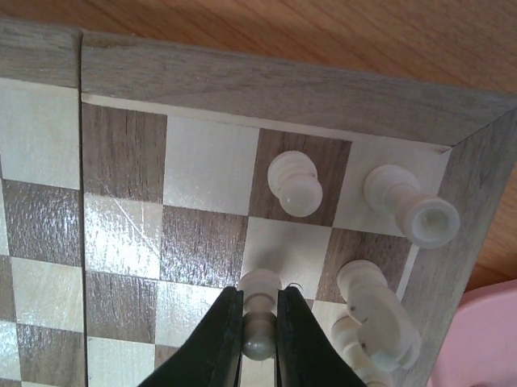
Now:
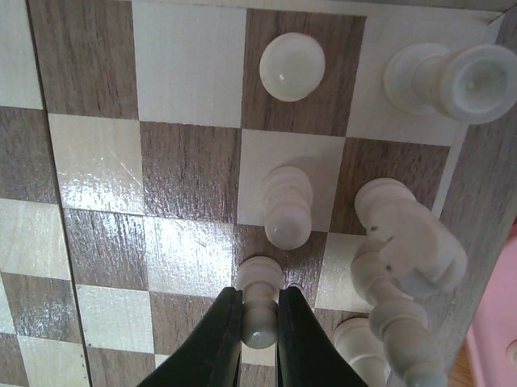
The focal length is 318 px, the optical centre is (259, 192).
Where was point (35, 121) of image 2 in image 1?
[71, 198]
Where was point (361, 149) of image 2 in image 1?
[344, 236]
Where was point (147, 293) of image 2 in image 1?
[153, 345]
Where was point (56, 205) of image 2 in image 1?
[80, 268]
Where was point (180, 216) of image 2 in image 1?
[190, 282]
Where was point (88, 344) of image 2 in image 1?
out of view
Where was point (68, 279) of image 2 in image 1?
[80, 331]
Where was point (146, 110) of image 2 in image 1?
[170, 196]
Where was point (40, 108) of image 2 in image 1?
[78, 189]
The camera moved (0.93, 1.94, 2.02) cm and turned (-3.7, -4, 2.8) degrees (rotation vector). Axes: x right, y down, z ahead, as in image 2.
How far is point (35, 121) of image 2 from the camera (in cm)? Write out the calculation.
In image 1: (71, 198)
Lens distortion: small
With the camera's turn undone = (71, 198) rotated by (3.7, 4, -2.8) degrees = (100, 186)
Shift in x = 100 - 35 = 65 px
Pixels from centre = 100 - 259 = -159 px
Depth = (focal length · move right - pixels from centre · move ahead) / shift = (318 · 0.93 - (-159) · 2.02) / 65 = (295.74 - (-321.18)) / 65 = 616.92 / 65 = 9.5 cm
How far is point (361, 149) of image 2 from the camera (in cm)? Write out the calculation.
In image 1: (344, 236)
Lens distortion: small
With the camera's turn undone = (344, 236) rotated by (3.7, 4, -2.8) degrees = (369, 211)
Shift in y = 211 - 149 = 62 px
Pixels from centre = 211 - 192 = 19 px
Depth = (focal length · move down - pixels from centre · move ahead) / shift = (318 · 1.94 - 19 · 2.02) / 62 = (616.92 - 38.38) / 62 = 578.54 / 62 = 9.3 cm
